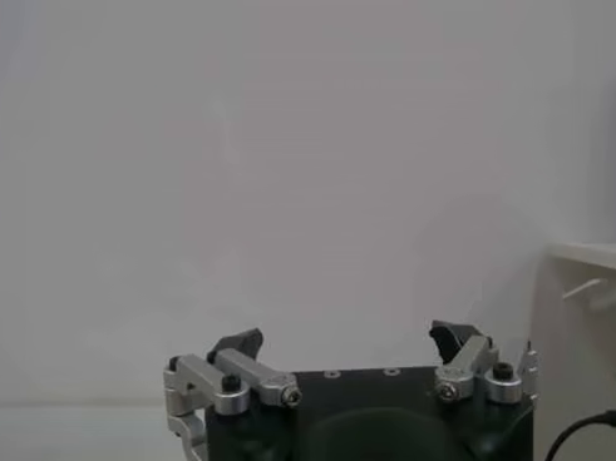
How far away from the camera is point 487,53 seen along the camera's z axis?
0.535 meters

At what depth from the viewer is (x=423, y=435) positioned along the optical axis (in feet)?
0.409

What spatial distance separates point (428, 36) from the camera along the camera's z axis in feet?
1.760

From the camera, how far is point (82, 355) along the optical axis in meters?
0.582

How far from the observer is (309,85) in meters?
0.546

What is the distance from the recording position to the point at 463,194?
0.549 metres

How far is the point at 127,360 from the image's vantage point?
0.581 meters

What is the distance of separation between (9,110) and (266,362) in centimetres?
47.8

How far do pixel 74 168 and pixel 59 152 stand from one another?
2.9cm

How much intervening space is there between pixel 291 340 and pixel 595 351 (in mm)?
398

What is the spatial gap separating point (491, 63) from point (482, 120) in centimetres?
7.5

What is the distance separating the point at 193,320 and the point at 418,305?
308mm

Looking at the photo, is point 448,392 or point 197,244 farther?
point 197,244

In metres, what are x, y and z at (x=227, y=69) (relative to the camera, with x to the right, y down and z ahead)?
(-0.104, -0.210, 0.548)

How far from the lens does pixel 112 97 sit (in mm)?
556

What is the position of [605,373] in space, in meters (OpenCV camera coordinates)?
(0.381, 0.184, 0.509)

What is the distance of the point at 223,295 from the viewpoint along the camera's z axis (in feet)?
1.871

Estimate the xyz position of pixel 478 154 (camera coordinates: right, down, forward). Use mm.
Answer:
(227, -101, 544)

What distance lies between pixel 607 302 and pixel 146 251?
0.596m

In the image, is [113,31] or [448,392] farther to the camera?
[113,31]
